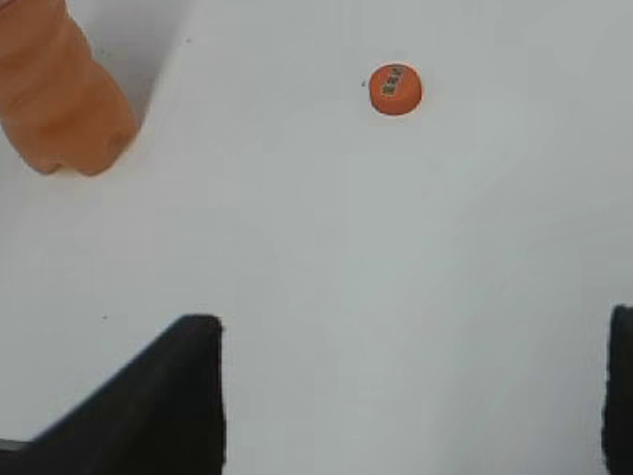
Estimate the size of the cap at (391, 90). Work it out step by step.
True size ≈ 2.9 cm
Edges: (368, 90), (422, 90)
Apparent size = 422 - 368 = 54 px
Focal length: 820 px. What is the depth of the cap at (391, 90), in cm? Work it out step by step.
Distance = focal length × true size / apparent size = 820 × 2.9 / 54 = 44.0 cm
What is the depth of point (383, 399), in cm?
36.2
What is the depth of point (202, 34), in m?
0.499
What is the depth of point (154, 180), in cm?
43.7
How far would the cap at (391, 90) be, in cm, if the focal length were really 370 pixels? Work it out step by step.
Distance = focal length × true size / apparent size = 370 × 2.9 / 54 = 19.9 cm
